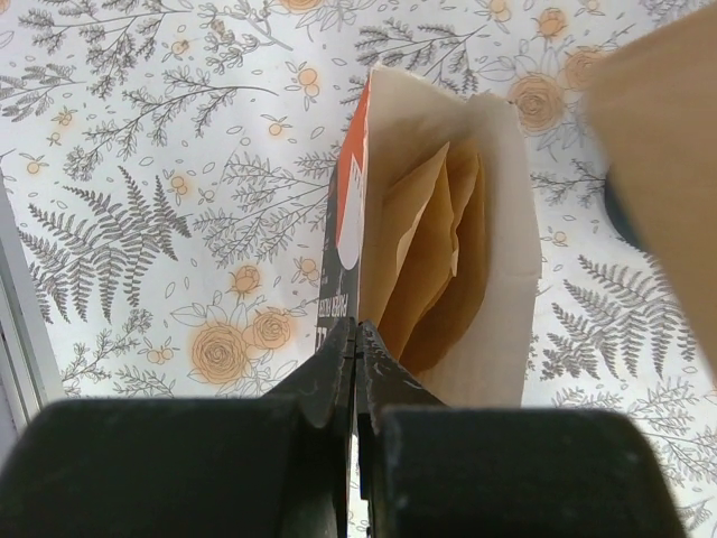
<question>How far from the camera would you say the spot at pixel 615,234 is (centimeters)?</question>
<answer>29.9 centimeters</answer>
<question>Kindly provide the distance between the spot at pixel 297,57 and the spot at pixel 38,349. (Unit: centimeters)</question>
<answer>28.4 centimeters</answer>
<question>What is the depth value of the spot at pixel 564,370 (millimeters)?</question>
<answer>303 millimeters</answer>
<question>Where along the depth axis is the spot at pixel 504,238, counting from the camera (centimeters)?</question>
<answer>17.0 centimeters</answer>
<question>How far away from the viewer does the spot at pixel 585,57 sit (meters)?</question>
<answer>0.296 meters</answer>
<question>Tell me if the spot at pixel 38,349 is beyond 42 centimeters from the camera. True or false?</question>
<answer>false</answer>
